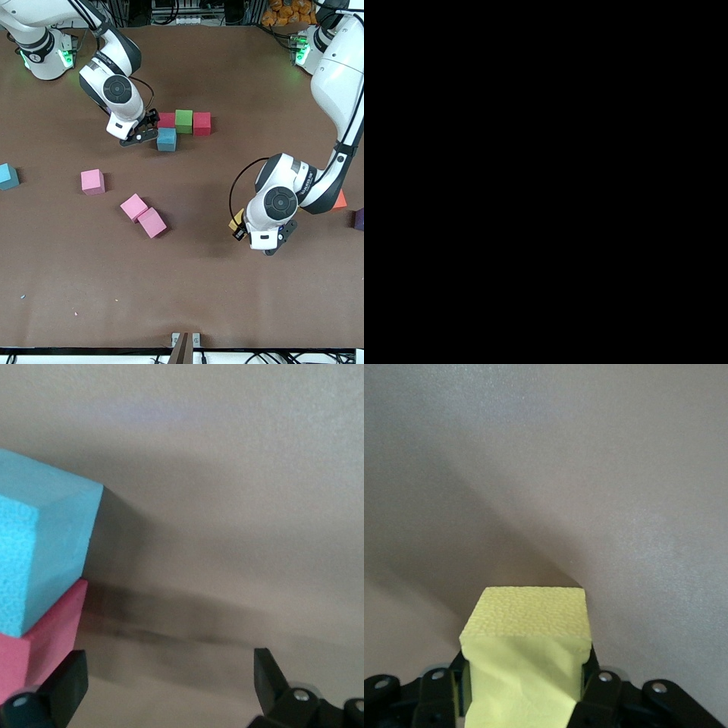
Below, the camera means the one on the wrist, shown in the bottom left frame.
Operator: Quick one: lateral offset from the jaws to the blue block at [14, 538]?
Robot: Should be 52 mm to the left.
